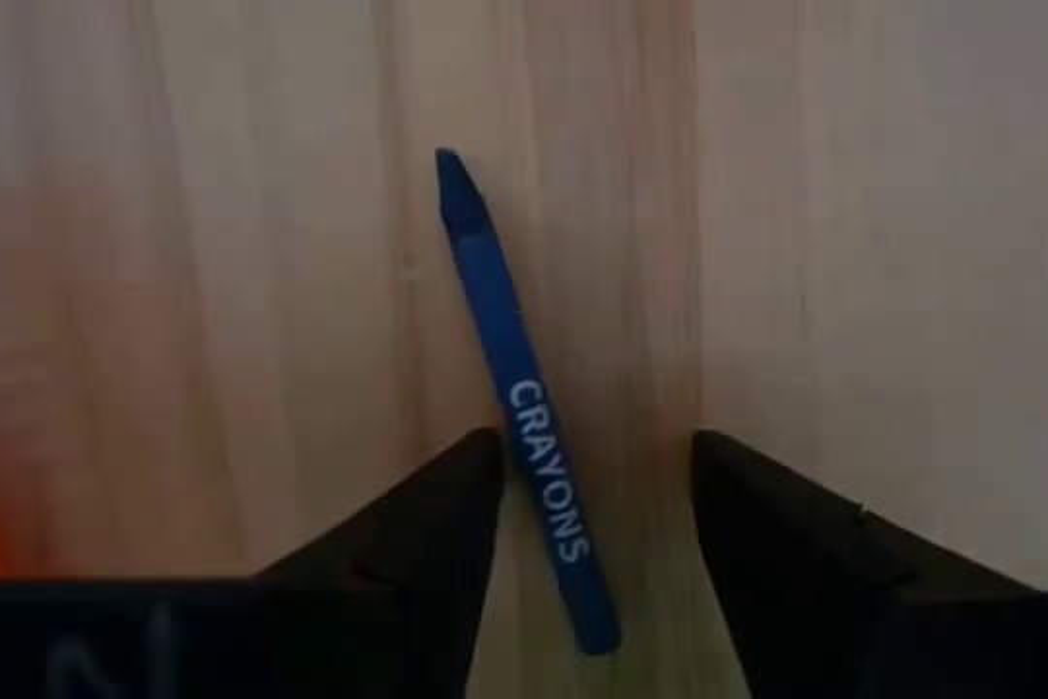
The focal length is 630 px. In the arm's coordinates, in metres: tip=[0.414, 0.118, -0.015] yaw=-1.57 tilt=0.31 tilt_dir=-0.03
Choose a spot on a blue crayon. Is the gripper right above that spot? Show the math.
Blue crayon: pixel (513, 397)
Spot straight below the gripper: (605, 464)
Offset right in the picture ≈ -0.015 m
Offset up in the picture ≈ 0.013 m
Picture right, in the arm's axes = (cos(yaw), sin(yaw)) = (cos(-1.57), sin(-1.57)) = (0.001, -1.000)
Picture up, in the arm's axes = (-sin(yaw), cos(yaw)) = (1.000, 0.001)
Move = offset right · picture right + offset up · picture up = -0.015 · (0.001, -1.000) + 0.013 · (1.000, 0.001) = (0.013, 0.015) m
Goal = tip + move = (0.414, 0.118) + (0.013, 0.015) = (0.427, 0.133) m
Length of the move = √(0.013² + 0.015²) = 0.01985 m
Lined up (within 0.02 m)? 0.01985 < 0.02, so yes
